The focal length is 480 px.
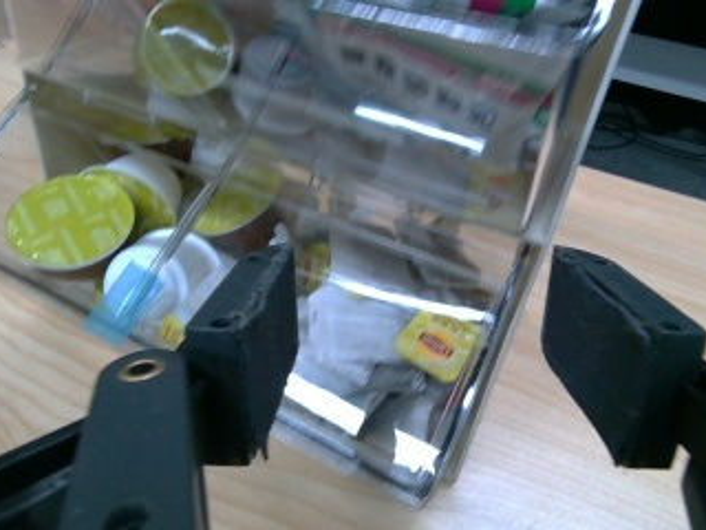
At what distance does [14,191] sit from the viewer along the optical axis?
247 millimetres

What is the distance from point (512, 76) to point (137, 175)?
188 millimetres

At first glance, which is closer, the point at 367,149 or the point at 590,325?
the point at 590,325

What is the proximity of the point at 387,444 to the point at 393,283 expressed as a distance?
72 mm

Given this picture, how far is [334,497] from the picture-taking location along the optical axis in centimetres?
22.1

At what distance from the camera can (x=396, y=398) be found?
18.8cm

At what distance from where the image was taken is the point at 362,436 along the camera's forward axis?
0.168m

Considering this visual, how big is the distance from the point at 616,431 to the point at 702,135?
7.158ft

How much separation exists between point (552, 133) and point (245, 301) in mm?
106

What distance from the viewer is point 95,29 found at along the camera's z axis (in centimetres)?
21.9

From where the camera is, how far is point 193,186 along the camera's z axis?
0.251 metres

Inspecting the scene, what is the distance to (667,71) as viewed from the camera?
1.469 metres

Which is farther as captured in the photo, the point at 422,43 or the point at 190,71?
the point at 190,71

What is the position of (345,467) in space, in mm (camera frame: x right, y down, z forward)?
(-2, 65, 155)

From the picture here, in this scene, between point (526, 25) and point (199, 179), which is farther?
point (199, 179)

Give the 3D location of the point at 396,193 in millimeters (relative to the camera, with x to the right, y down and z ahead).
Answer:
(16, -27, 179)

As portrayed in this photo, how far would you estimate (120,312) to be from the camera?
18.4 cm

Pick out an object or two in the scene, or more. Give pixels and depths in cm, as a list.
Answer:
- yellow tag [437, 336]: 19.3 cm
